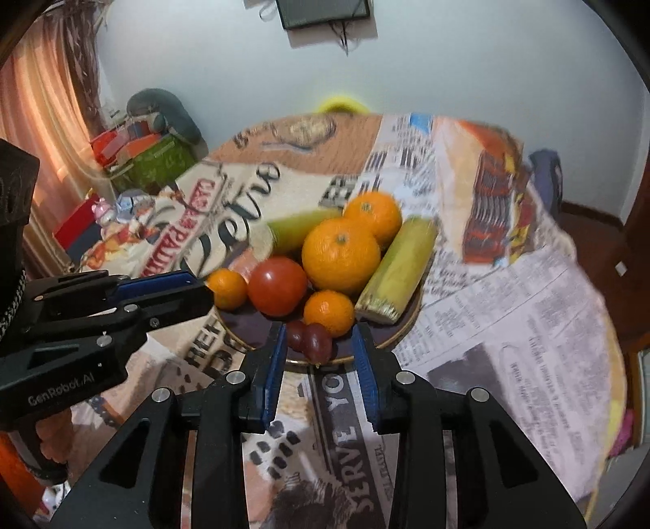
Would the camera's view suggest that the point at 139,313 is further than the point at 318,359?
No

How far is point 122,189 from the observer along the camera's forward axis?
116.0 cm

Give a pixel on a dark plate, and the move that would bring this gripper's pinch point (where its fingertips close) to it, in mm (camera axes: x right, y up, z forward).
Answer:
(400, 328), offset (60, -7, 46)

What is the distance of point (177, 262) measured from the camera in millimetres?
290

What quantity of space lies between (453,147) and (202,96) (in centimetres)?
142.7

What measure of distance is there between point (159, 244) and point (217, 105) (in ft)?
4.177

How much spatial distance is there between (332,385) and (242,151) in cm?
45.2

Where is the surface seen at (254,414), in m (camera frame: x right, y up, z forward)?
(-0.019, -0.044, 0.066)

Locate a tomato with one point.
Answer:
(277,285)

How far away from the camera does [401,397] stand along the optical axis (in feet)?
0.232

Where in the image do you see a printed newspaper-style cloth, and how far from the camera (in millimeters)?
(508,309), 171 millimeters

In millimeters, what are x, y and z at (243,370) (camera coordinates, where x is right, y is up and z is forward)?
(-27, -37, 83)

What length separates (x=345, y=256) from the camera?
0.192 meters

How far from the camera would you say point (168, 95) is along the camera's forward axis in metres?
1.012

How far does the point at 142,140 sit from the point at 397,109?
1.375 m

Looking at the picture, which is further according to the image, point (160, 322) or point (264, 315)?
point (264, 315)

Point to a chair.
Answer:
[547, 179]

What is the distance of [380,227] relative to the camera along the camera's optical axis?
0.746 ft

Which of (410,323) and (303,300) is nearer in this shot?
(410,323)

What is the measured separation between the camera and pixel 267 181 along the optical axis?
1.227ft

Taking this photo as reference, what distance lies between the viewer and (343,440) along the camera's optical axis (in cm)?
13.8
